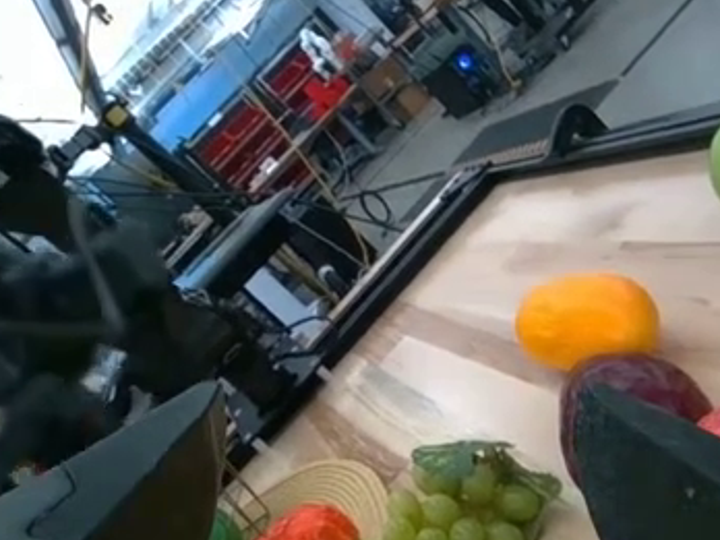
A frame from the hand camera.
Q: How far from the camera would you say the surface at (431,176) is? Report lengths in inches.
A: ~196 in
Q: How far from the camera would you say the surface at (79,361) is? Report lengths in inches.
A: ~15 in
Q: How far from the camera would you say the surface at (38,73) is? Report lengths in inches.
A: ~151 in
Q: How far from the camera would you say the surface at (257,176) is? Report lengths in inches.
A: ~194 in
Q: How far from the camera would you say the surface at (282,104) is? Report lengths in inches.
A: ~193 in
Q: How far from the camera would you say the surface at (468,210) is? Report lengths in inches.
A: ~32 in
